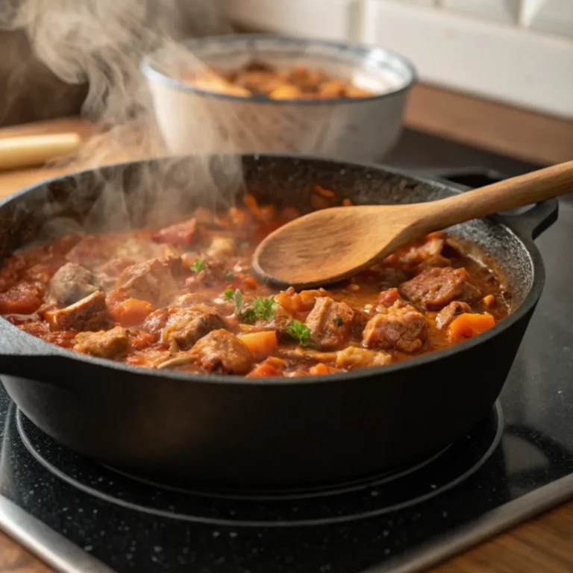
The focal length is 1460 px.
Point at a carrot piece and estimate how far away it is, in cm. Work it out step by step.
Position in the image: (469, 325)
Endpoints: (448, 332), (492, 318)
Span in pixels = sqrt((492 - 448)^2 + (332 - 318)^2) = 46 px
Physical span: about 2.4 cm
Distance = focal length * physical span / span in pixels = 1460 * 2.4 / 46 = 76.2 cm
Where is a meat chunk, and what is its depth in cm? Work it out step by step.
Position in the image: (439, 288)
Endpoints: (401, 291), (476, 286)
Span in pixels = sqrt((476 - 401)^2 + (291 - 286)^2) = 75 px
Physical span: about 4.0 cm
Distance = focal length * physical span / span in pixels = 1460 * 4.0 / 75 = 77.9 cm
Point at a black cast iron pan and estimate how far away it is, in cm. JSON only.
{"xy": [223, 407], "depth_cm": 61.0}
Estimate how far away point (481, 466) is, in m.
0.685
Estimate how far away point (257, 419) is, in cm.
61.1
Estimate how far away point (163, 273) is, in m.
0.796
